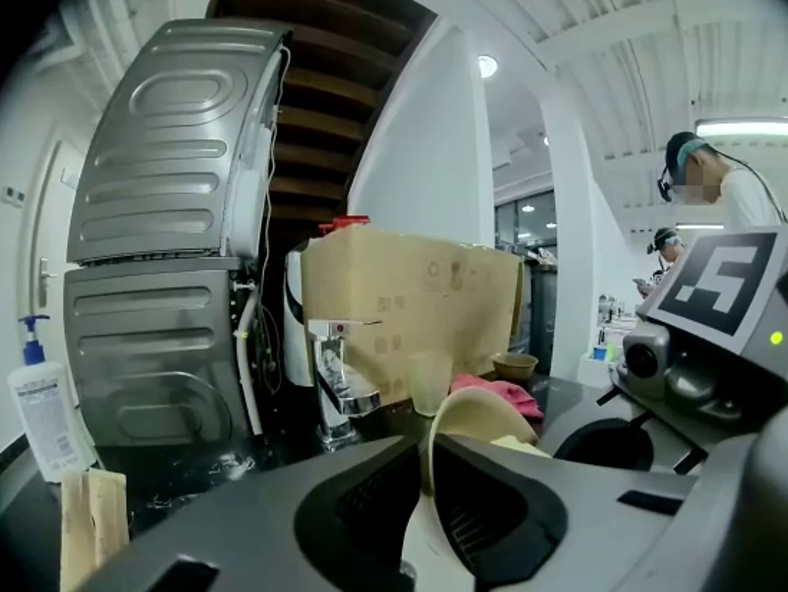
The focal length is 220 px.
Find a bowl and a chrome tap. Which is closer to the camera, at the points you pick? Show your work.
Bowl: pixel (514, 367), depth ≈ 47.9 cm
Chrome tap: pixel (345, 391), depth ≈ 18.7 cm
Depths: 18.7 < 47.9
Closer to the camera: chrome tap
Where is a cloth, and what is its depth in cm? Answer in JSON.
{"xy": [520, 400], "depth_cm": 35.9}
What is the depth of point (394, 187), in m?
1.283
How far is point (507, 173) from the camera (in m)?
3.679
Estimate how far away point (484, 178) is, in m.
0.780
